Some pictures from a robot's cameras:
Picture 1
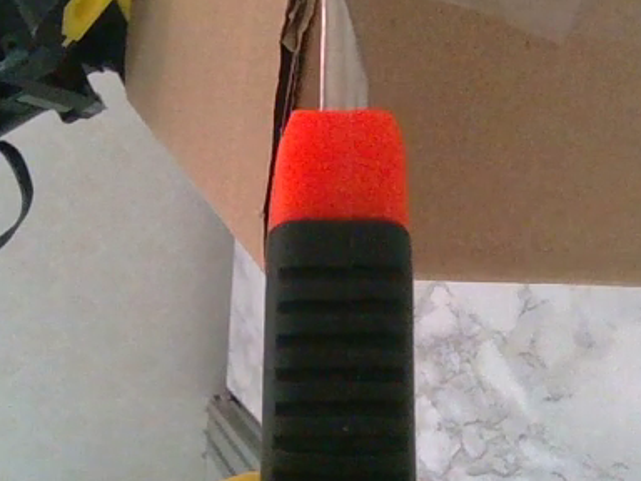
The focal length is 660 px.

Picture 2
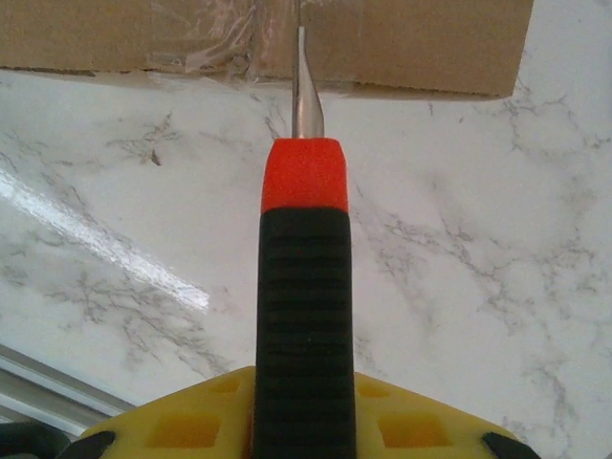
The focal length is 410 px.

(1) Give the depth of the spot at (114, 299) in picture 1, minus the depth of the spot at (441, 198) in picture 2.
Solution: 45.1 cm
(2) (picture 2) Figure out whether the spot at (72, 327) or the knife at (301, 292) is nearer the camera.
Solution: The knife at (301, 292)
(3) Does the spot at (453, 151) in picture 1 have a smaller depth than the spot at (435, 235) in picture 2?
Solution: Yes
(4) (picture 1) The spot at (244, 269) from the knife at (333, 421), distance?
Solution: 63.1 cm
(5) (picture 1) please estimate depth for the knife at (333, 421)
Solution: 5.9 cm
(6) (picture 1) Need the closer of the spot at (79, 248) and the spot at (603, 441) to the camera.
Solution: The spot at (603, 441)
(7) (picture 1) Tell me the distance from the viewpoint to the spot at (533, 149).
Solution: 11.1 cm
